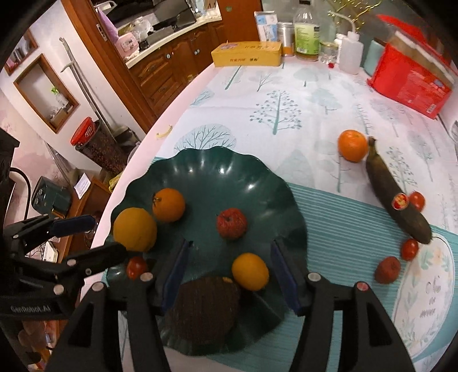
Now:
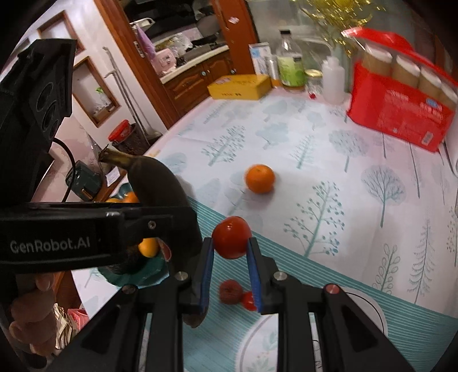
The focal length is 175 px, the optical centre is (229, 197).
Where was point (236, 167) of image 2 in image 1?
[311, 135]
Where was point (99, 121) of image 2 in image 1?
[57, 126]
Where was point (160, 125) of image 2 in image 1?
[126, 118]
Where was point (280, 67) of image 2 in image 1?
[297, 35]
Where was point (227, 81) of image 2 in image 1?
[235, 46]
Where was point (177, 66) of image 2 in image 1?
[140, 50]
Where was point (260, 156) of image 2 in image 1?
[329, 122]
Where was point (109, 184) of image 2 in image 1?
[80, 196]
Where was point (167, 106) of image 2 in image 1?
[135, 94]
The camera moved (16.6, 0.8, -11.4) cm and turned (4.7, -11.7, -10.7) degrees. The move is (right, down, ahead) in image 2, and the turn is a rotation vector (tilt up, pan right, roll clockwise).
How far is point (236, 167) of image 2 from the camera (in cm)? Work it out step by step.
Same point in image 1: (311, 135)
Lens distortion: too large to triangulate
Estimated depth: about 31.6 cm
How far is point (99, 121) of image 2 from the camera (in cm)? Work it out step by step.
Same point in image 1: (57, 126)
Lens distortion: too large to triangulate
Estimated depth: about 106.4 cm
